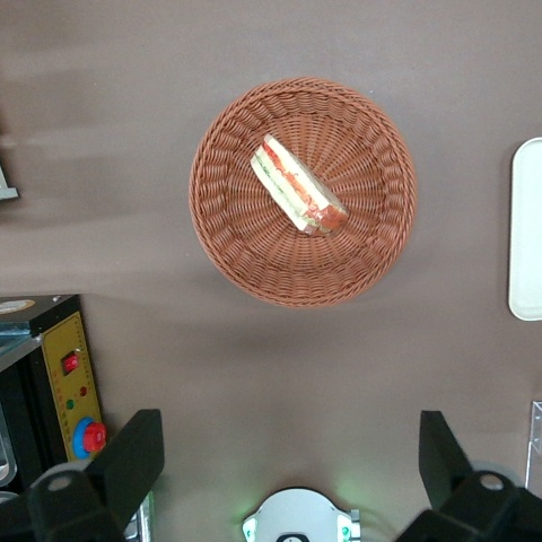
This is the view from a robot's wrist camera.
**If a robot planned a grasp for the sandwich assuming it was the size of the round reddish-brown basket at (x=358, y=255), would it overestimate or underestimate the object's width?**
overestimate

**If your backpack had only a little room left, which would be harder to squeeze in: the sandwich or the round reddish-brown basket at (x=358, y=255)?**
the round reddish-brown basket

